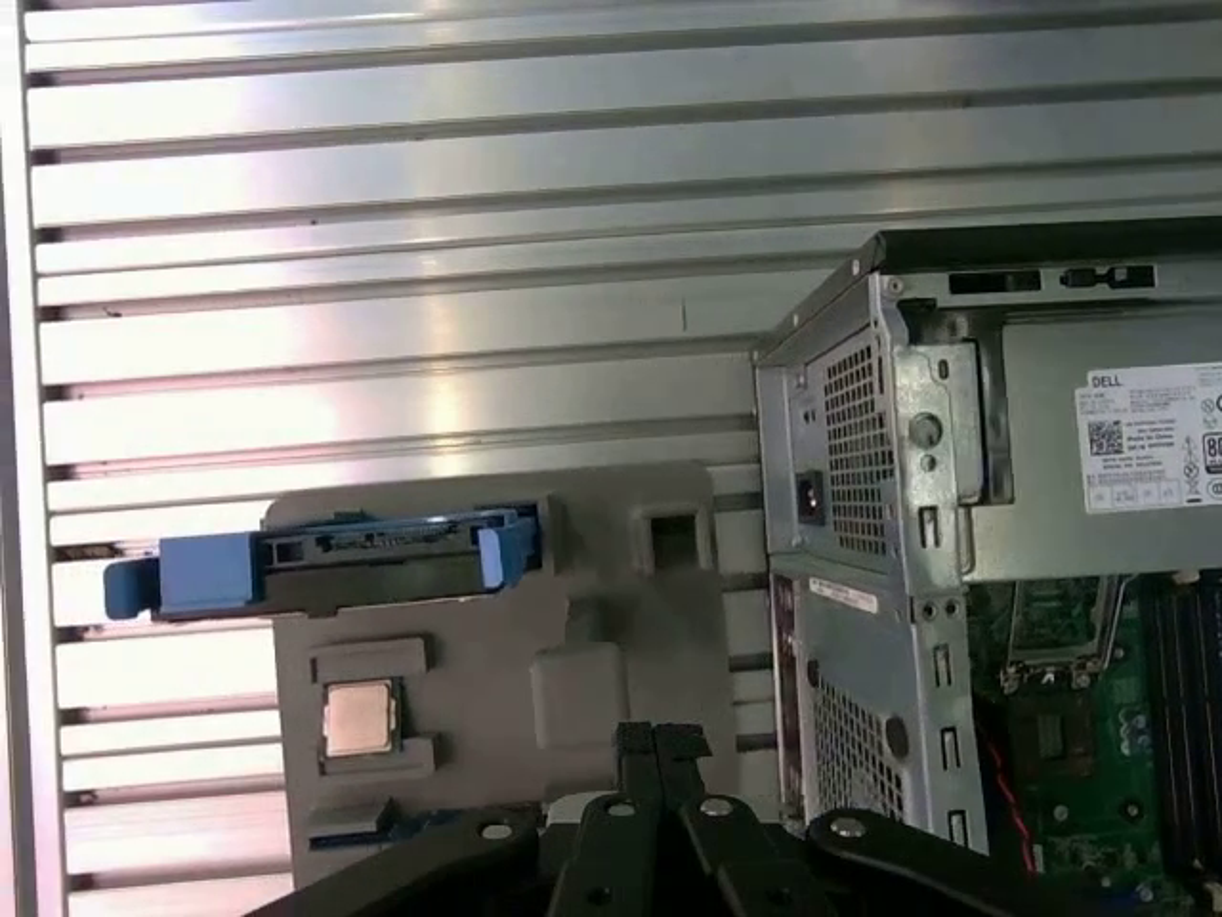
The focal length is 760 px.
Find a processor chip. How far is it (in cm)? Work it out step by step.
Pixel: (358, 715)
Edge pixels: (323, 719), (394, 719)
Size in pixels = 394 - 323 = 71 px
Real size: about 3.3 cm
Depth = focal length * real size / size in pixels = 760 * 3.3 / 71 = 35.3 cm
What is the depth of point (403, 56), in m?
0.39
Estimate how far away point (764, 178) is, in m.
0.39
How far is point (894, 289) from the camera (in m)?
0.21
